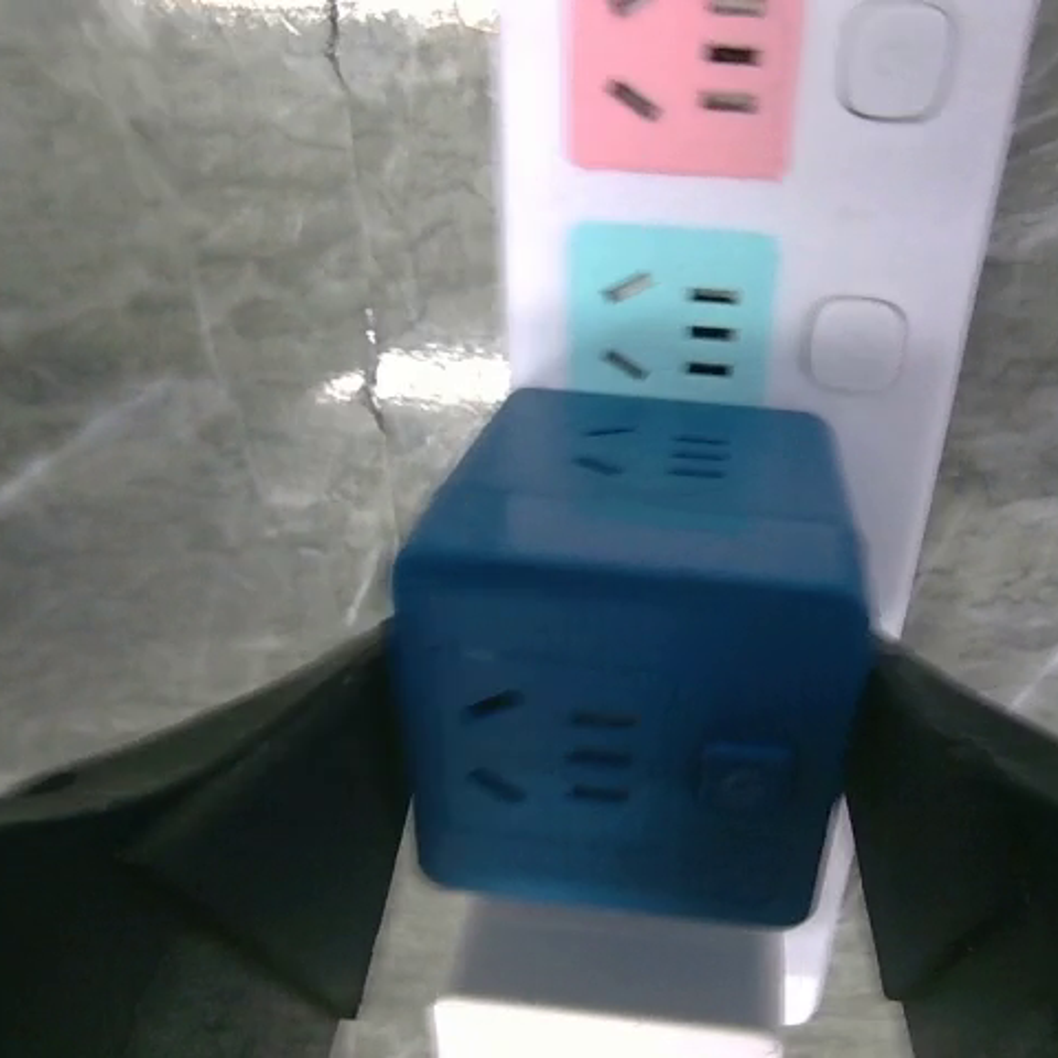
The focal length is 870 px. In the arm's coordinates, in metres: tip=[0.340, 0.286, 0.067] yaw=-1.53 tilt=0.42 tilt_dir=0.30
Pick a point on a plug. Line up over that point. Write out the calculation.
Plug: at (631, 662)
Going straight down, the gripper lands at: (627, 632)
Offset right in the picture: about 0.007 m
Offset up in the picture: about 0.021 m (as if seen from straight overhead; perspective puts the point's pixel below the landing spot)
Picture right, in the arm's axes = (cos(yaw), sin(yaw)) = (cos(-1.53), sin(-1.53)) = (0.041, -0.999)
Picture up, in the arm's axes = (-sin(yaw), cos(yaw)) = (0.999, 0.041)
Move = offset right * picture right + offset up * picture up = 0.007 * (0.041, -0.999) + 0.021 * (0.999, 0.041) = (0.021, -0.006) m
Target = tip + move = (0.340, 0.286) + (0.021, -0.006) = (0.361, 0.280) m
Length of the move = sqrt(0.021^2 + (-0.006)^2) = 0.022 m
Lined up before moving (within 0.02 m)? 0.022 >= 0.02, so no
